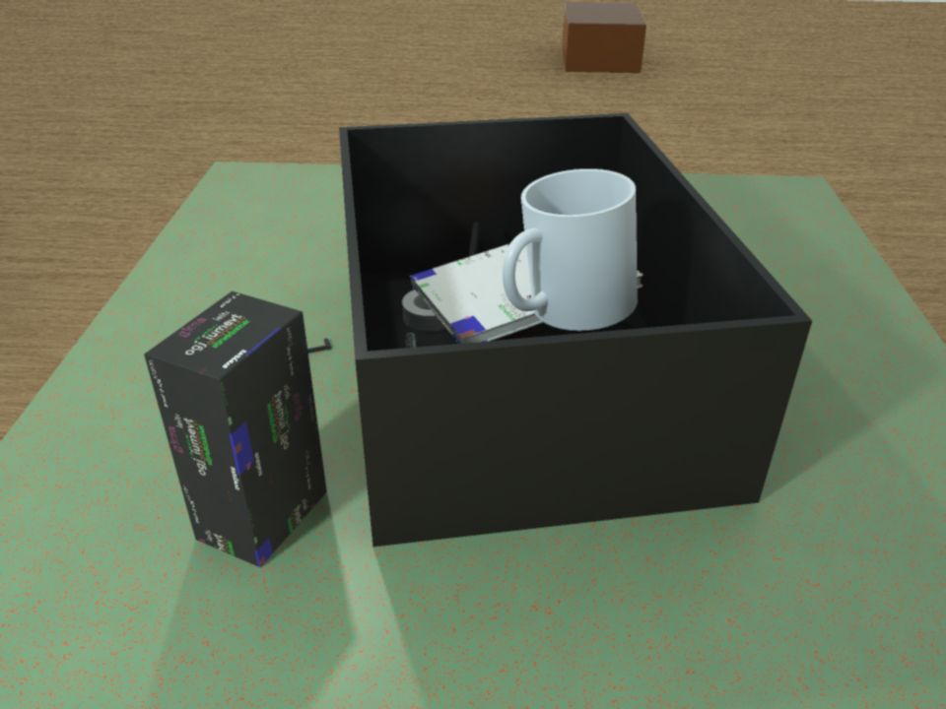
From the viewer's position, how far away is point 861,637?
546mm

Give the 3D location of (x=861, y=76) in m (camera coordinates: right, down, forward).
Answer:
(1.715, -1.228, 3.646)

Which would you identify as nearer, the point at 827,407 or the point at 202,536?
the point at 202,536

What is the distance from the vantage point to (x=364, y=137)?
2.720 ft

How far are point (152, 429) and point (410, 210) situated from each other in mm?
349

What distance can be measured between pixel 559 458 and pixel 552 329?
271 mm

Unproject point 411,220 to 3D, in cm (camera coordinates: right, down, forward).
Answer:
(-6.6, -14.5, 89.0)

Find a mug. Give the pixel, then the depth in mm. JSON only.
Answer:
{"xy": [577, 249], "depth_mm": 611}

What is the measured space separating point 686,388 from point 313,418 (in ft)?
0.870

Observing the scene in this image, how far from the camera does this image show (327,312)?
862 millimetres

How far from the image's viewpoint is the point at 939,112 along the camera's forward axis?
3.271 m

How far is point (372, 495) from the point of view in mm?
575

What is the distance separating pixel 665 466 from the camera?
604 mm

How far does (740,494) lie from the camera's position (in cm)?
63.5

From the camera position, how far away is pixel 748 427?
23.39 inches

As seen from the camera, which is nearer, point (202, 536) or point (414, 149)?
point (202, 536)

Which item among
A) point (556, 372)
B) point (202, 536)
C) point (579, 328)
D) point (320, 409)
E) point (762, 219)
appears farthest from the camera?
point (762, 219)

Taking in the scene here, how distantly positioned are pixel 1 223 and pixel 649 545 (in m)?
2.444
